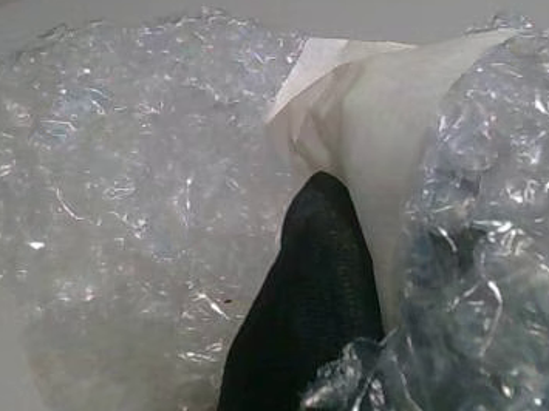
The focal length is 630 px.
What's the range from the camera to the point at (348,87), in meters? 0.097 meters
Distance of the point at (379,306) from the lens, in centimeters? 7.0 centimeters
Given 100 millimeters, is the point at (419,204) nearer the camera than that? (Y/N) Y
